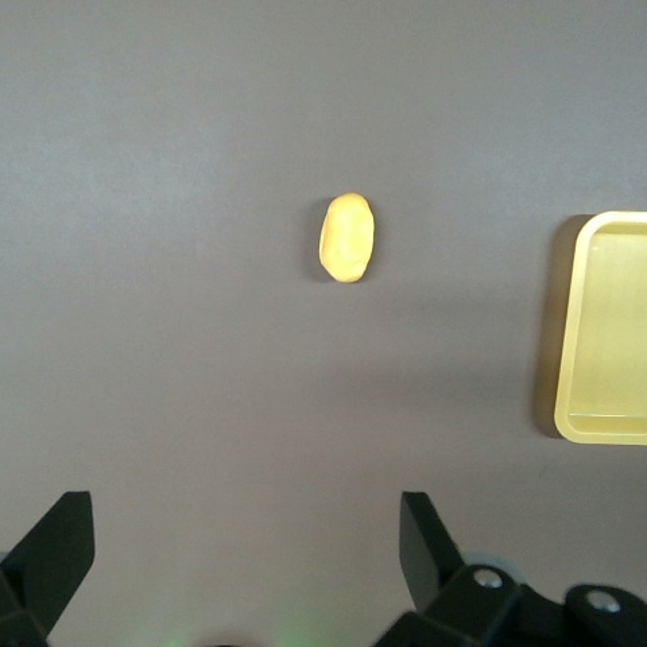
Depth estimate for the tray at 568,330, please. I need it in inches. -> 22.9 inches
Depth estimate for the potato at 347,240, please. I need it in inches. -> 21.2 inches
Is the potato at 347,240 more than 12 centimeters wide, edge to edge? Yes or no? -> No
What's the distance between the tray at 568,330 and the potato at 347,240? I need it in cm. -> 27.3 centimeters
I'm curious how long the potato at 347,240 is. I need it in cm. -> 9.4 centimeters
